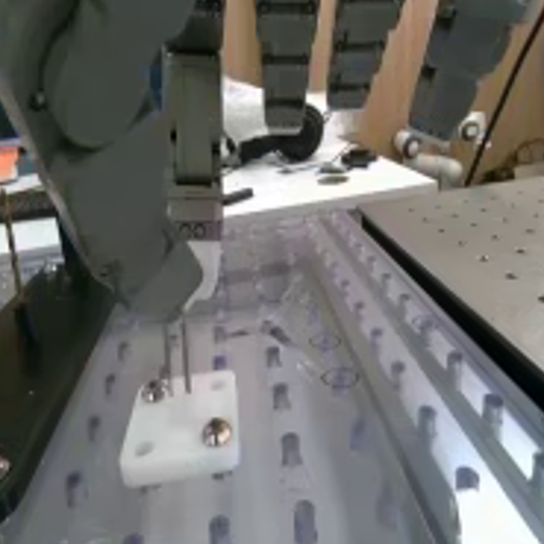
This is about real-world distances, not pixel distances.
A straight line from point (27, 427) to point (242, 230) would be 22 centimetres long.
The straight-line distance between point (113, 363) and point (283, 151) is 79 centimetres.
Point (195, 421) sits 14 centimetres from the camera.
